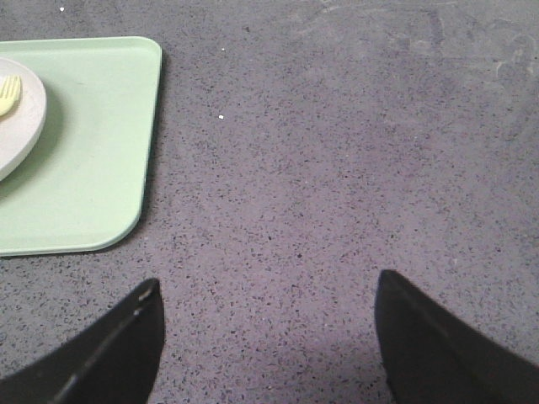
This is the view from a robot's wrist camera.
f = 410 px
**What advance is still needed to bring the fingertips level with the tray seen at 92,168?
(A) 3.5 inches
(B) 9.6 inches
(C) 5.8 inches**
B

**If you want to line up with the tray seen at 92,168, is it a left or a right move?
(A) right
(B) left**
B

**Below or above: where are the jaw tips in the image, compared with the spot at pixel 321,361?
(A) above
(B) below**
A

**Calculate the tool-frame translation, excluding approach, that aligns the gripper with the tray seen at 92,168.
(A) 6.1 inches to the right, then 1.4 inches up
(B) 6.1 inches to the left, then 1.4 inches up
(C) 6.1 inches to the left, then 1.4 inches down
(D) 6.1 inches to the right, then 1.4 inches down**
C

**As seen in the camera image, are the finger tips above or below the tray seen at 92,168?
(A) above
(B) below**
B

